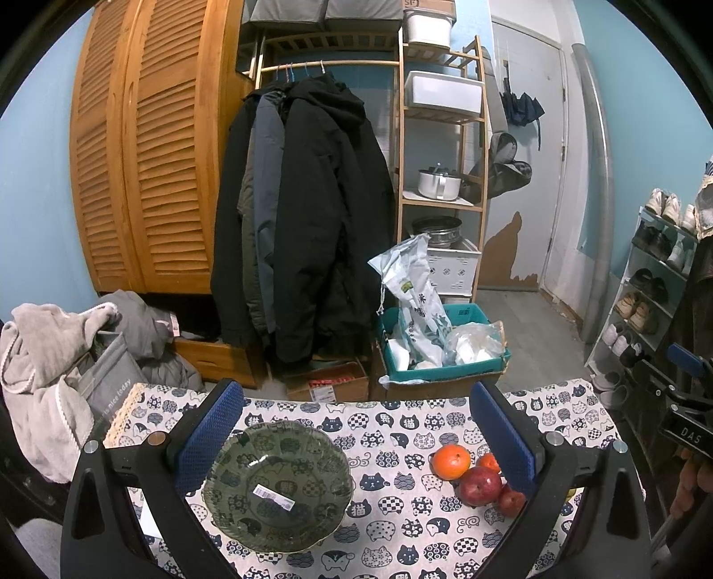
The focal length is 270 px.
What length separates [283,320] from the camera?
66.8 centimetres

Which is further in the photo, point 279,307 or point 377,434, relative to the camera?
point 279,307

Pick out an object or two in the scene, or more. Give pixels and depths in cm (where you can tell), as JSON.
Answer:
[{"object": "cat-print tablecloth", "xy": [391, 525], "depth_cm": 29.7}, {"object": "green glass bowl", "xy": [278, 486]}]

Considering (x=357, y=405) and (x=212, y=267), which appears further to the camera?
(x=212, y=267)

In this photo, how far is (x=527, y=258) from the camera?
5.499 ft

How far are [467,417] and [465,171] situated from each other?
36.80 inches

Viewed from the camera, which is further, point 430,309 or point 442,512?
point 430,309

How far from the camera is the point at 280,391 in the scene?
990 millimetres

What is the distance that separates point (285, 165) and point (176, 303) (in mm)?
758

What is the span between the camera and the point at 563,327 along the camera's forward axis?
1382 mm

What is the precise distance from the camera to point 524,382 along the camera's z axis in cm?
102.7

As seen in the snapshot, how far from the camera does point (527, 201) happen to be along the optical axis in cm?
147.4

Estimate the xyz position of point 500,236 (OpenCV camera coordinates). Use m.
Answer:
(0.976, -0.431, 1.610)

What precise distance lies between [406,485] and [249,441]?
29.3cm

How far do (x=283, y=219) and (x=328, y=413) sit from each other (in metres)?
0.430

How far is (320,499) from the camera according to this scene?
35.5 cm

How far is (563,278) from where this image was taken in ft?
5.039

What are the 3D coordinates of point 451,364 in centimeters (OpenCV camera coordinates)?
(25.6, 16.9, 67.8)
